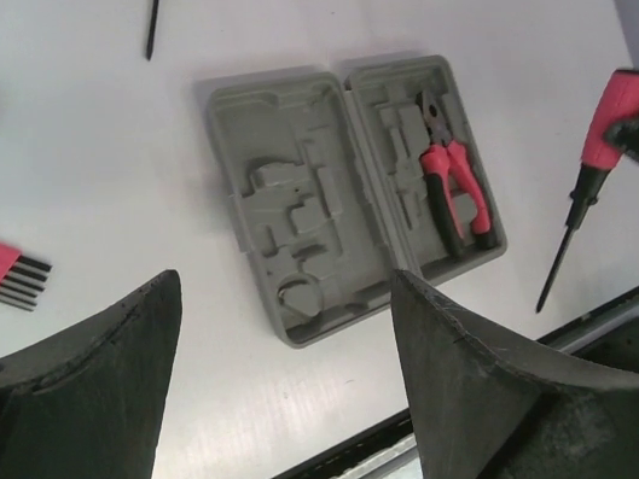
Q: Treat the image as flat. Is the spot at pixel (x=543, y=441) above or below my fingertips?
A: Below.
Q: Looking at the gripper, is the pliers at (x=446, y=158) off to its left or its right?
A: Right.
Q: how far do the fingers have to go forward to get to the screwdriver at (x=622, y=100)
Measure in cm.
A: 13.5 cm.
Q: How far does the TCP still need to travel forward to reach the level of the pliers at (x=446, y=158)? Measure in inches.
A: 9.4 in.
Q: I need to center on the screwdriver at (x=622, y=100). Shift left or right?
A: Right.
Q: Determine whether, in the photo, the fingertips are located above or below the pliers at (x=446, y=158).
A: Below.
